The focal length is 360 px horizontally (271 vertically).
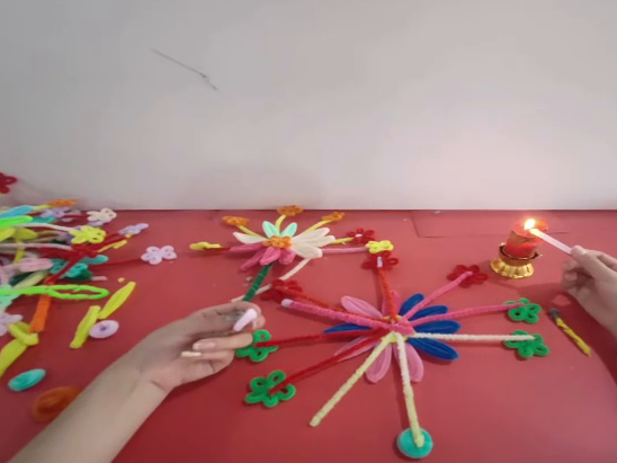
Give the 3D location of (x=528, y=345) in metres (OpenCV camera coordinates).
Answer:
(0.219, 0.150, 0.323)

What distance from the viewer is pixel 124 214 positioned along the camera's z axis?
27.56 inches

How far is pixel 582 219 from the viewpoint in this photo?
0.522 m

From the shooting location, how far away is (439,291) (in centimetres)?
40.8

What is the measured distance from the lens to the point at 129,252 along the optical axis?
572mm

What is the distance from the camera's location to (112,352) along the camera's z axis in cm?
40.9

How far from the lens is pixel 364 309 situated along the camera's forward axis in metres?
0.393

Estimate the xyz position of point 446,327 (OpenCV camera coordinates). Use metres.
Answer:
(0.146, 0.134, 0.357)

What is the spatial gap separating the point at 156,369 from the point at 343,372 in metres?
0.158

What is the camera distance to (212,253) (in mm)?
531

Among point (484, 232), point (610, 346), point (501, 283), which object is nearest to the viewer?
point (610, 346)

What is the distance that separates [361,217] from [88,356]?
1.332ft

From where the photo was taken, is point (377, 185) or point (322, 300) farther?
point (377, 185)

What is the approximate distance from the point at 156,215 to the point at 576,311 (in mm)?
656

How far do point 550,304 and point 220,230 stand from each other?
47.7cm

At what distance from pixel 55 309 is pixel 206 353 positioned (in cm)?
26.1

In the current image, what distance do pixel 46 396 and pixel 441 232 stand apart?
1.655 ft

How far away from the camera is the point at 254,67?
577 millimetres

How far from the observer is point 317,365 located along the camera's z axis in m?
0.341

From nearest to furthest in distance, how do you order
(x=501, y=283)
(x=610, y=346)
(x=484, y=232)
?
(x=610, y=346)
(x=501, y=283)
(x=484, y=232)

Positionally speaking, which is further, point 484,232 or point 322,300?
point 484,232

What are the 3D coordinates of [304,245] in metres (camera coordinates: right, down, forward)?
(-0.001, 0.026, 0.513)
